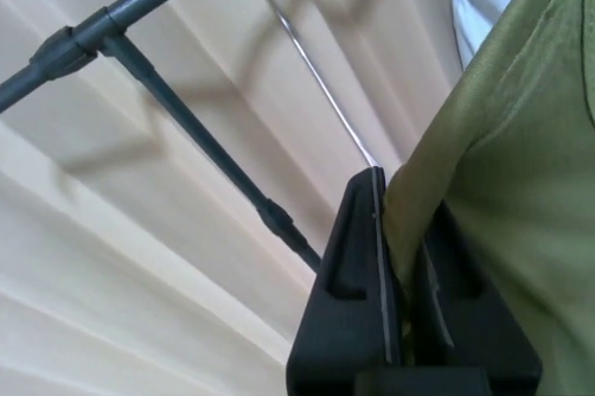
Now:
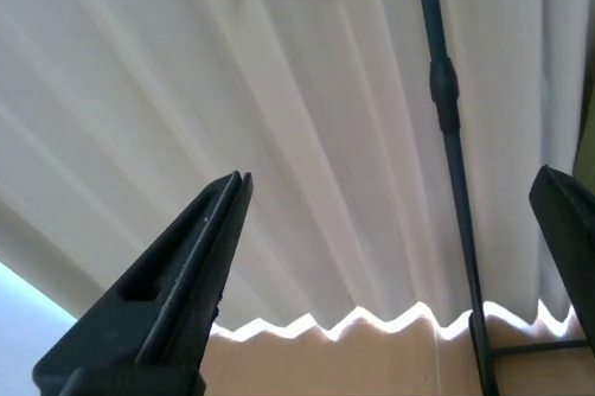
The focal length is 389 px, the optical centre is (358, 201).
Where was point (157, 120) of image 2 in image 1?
[35, 307]
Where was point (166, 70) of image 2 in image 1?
[26, 262]
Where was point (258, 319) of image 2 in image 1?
out of view
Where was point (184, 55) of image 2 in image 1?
[40, 244]
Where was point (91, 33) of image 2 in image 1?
out of view
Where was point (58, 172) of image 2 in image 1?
out of view
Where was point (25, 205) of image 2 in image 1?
out of view
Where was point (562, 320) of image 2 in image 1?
hidden
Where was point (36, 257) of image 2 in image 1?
out of view
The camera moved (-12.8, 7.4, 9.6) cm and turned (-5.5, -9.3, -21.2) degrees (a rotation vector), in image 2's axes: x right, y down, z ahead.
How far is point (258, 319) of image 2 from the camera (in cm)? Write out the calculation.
Match in image 1: out of view, so can't triangulate
Depth ≈ 133.4 cm
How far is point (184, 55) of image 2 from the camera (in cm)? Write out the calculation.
Match in image 1: (40, 244)
Lens distortion: small
Corrected for the turn = (40, 244) rotated by (5.5, 9.3, 21.2) degrees = (142, 110)
Disparity in y = 110 - 55 = 55 px
Pixels from centre = 110 - 201 = -91 px
Depth = (focal length * move down - pixels from centre * move ahead) / disparity = (389 * 7.4 - (-91) * 9.6) / 55 = (2878.6 - (-873.6)) / 55 = 3752.2 / 55 = 68.2 cm
